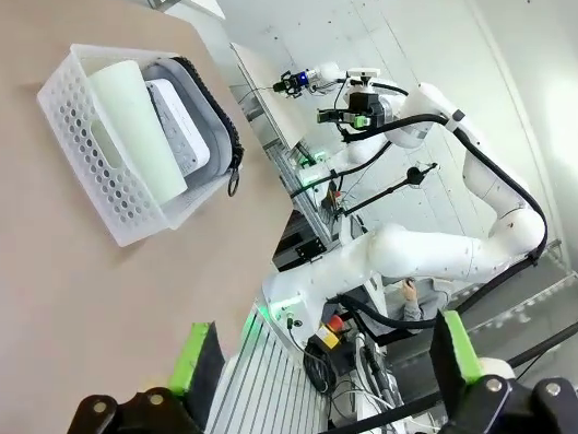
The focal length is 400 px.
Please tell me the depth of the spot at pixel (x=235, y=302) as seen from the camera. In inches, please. 22.6 in
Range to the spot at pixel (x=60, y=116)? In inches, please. 13.9 in
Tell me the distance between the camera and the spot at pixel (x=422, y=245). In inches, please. 34.5 in
